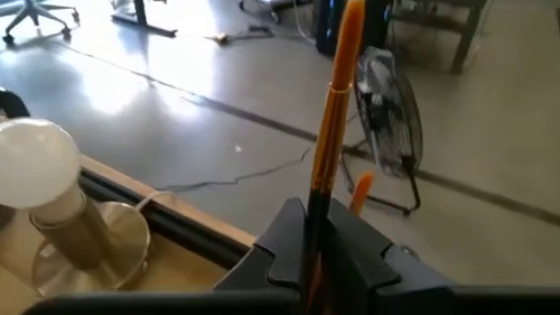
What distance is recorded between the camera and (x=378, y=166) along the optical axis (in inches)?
67.79

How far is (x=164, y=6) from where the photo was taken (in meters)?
3.429

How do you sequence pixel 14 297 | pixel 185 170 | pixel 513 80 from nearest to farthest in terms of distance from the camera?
pixel 14 297
pixel 185 170
pixel 513 80

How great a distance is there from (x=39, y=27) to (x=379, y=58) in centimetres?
288.7

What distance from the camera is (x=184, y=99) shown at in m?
2.166

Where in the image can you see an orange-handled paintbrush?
(333, 104)

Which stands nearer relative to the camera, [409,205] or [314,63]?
[409,205]

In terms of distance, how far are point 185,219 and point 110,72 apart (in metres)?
2.382

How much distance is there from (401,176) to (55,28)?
9.766 ft

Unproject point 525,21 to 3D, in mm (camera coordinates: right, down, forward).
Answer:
(2388, -1319, 3456)

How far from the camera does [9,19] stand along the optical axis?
9.461 feet

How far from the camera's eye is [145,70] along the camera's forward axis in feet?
7.964

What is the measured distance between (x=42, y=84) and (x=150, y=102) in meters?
0.746

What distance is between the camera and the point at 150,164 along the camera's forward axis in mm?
1701

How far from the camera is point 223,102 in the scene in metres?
2.147

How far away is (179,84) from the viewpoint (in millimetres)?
2296

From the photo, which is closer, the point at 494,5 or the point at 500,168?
the point at 500,168

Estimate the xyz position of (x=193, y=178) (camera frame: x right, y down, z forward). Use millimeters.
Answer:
(-390, 94, 1635)
